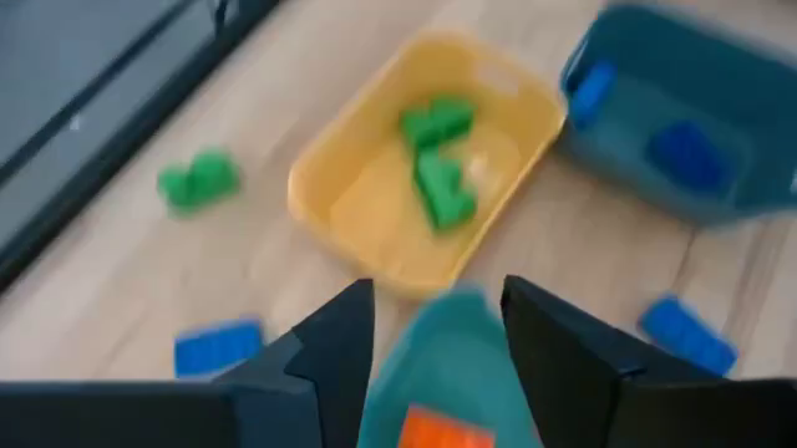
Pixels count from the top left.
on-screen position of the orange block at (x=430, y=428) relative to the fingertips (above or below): below
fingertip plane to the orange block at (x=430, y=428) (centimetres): 13
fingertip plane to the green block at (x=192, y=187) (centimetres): 25
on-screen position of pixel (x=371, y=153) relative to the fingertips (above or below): above
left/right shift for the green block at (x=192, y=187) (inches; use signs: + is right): -8
